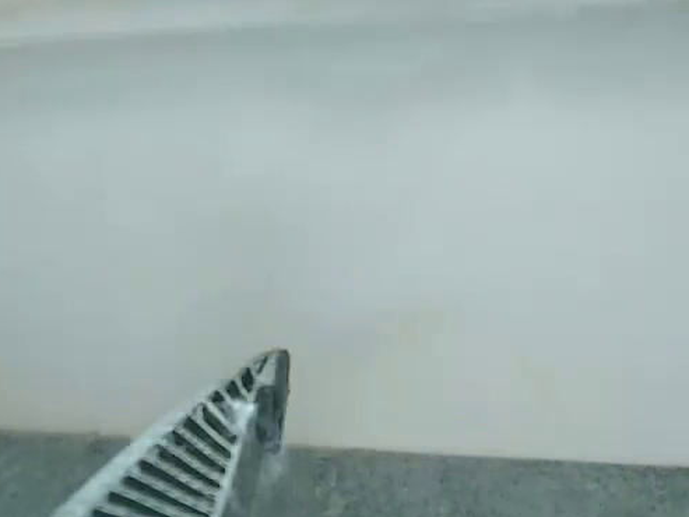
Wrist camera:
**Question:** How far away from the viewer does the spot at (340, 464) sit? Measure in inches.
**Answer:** The spot at (340, 464) lies at roughly 14.0 inches from the camera.

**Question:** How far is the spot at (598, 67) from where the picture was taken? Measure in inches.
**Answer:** From where the picture was taken, the spot at (598, 67) is about 8.8 inches away.

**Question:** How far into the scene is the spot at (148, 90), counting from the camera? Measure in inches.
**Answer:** The distance between the lens and the spot at (148, 90) is 10.3 inches.

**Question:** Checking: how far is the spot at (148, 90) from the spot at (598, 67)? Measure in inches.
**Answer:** Measured point to point, the spot at (148, 90) and the spot at (598, 67) are 7.0 inches apart.

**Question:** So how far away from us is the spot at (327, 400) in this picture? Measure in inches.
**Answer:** Judging by eye, the spot at (327, 400) is 13.8 inches from the camera.

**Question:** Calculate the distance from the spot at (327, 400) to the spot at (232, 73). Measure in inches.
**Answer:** In the real scene, the spot at (327, 400) and the spot at (232, 73) are separated by 7.3 inches, point to point.

